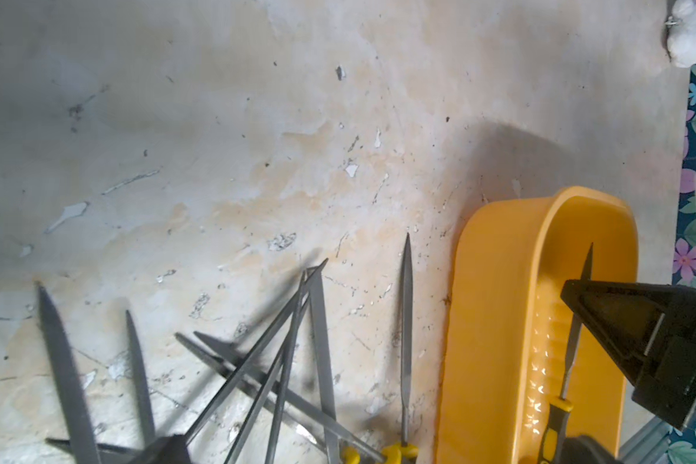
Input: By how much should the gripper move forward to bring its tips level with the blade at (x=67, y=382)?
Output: 4.2 centimeters
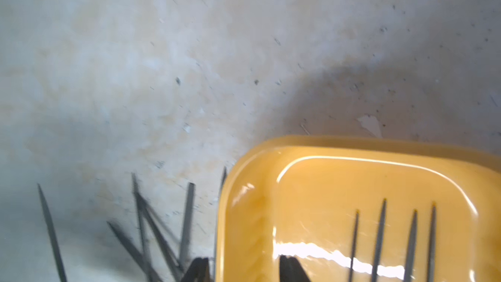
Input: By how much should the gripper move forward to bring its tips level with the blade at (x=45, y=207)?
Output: 21.1 centimeters
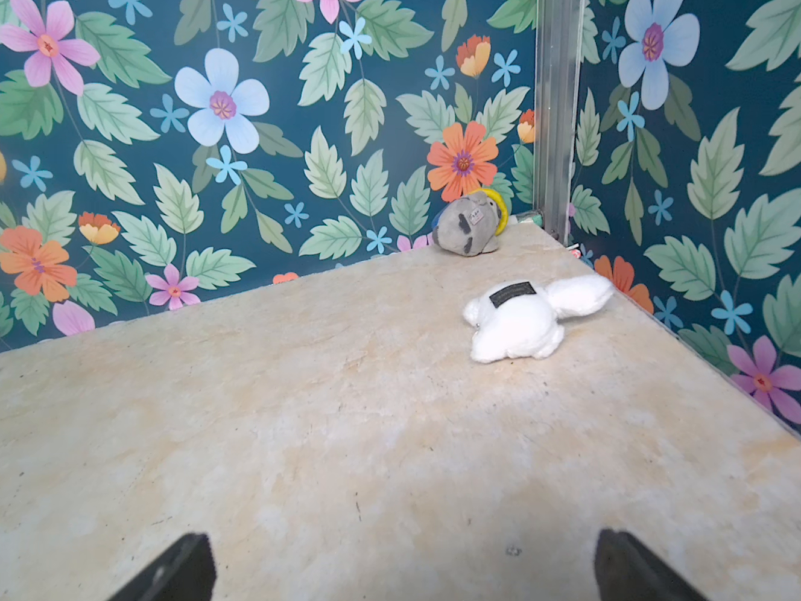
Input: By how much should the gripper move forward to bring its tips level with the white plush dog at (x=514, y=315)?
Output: 20.7 centimeters
